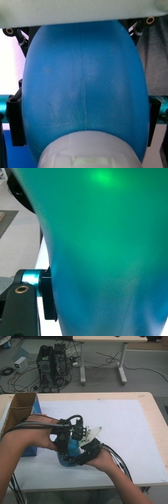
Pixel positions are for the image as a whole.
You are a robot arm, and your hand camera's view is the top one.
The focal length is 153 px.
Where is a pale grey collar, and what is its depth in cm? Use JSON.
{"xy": [90, 154], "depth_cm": 5.5}
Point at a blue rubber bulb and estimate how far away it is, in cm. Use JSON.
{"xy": [84, 87], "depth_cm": 6.9}
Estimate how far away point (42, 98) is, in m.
0.070
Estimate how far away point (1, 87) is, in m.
0.295
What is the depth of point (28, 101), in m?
0.073
